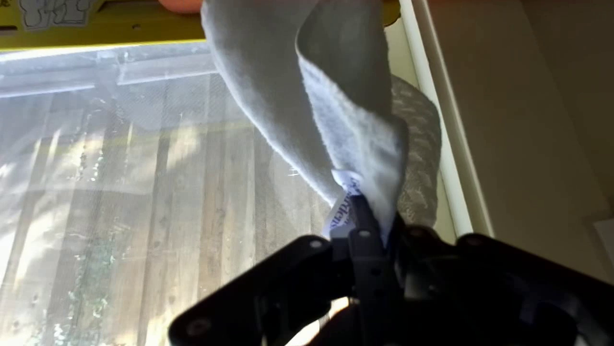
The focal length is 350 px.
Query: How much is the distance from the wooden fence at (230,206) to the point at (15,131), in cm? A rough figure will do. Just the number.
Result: 139
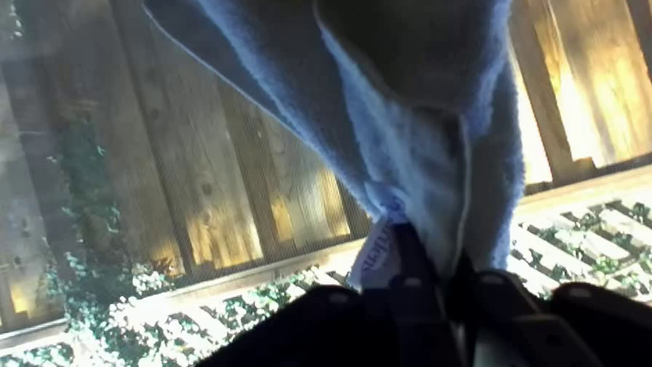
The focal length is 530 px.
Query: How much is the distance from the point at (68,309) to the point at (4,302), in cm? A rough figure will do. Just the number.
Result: 25
